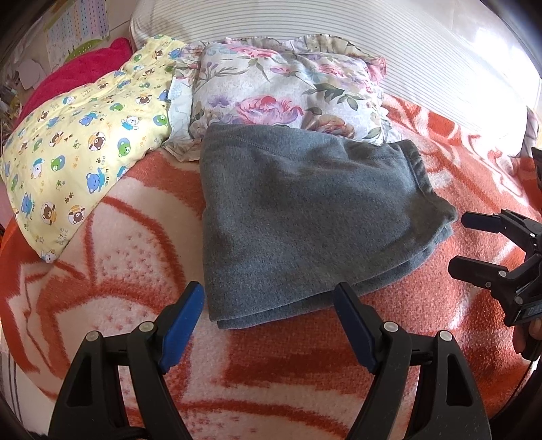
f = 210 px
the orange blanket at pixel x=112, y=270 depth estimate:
214 millimeters
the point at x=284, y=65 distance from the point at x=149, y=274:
417 millimeters
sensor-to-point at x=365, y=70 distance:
335 millimeters
